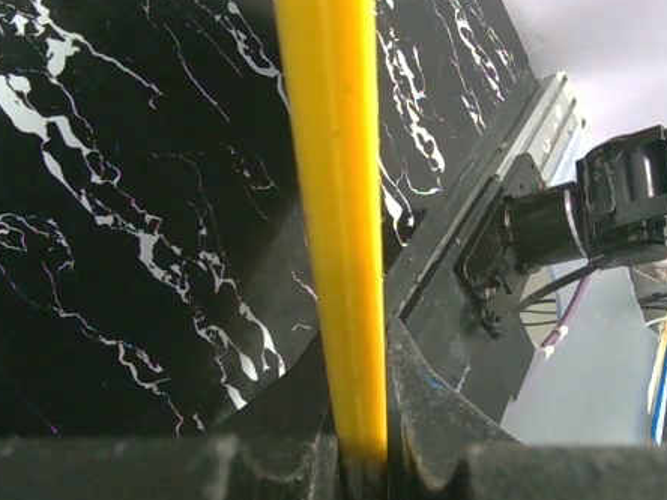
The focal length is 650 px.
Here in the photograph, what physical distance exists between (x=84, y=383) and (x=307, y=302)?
0.416 ft

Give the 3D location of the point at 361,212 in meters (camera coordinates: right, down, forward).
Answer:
(0.003, -0.003, 0.057)

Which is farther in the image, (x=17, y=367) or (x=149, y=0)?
(x=149, y=0)

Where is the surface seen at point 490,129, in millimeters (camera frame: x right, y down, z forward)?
(140, -107, 570)

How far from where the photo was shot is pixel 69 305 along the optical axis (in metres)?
0.25

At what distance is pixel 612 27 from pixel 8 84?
2.054ft

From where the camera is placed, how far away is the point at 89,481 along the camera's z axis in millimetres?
33

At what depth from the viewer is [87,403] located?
24.4 centimetres

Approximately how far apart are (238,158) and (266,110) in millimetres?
39

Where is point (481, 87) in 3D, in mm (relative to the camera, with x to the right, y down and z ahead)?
(134, -146, 577)

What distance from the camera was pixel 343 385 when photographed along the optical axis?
2.99 inches

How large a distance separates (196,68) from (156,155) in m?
0.06

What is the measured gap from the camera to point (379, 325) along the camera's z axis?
0.227 feet

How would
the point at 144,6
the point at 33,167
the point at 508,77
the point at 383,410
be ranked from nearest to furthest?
the point at 383,410 < the point at 33,167 < the point at 144,6 < the point at 508,77

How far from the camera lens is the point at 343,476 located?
8.6 centimetres

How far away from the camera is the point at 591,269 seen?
49.5 cm

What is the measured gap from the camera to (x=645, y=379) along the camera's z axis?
74.1cm

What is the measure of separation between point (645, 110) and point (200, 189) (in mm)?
594

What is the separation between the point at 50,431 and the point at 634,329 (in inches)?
27.17

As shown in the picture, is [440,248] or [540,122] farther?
[540,122]

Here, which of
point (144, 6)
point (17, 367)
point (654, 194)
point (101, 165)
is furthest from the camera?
point (654, 194)

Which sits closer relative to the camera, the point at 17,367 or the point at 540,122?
the point at 17,367

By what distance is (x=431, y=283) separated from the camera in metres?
0.44
